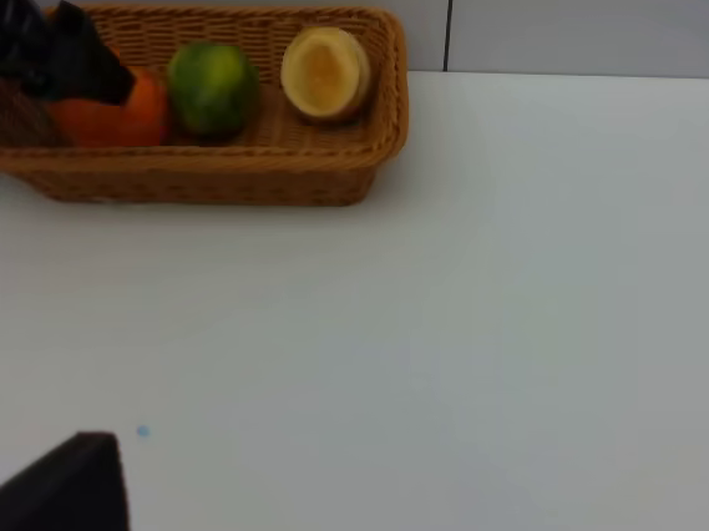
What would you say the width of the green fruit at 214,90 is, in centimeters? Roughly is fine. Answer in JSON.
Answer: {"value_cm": 7}
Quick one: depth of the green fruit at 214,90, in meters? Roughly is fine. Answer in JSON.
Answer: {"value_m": 0.54}
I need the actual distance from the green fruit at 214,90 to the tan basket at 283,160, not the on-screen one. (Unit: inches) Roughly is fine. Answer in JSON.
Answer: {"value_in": 4}
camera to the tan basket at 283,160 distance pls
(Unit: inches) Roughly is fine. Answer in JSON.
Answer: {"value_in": 18}
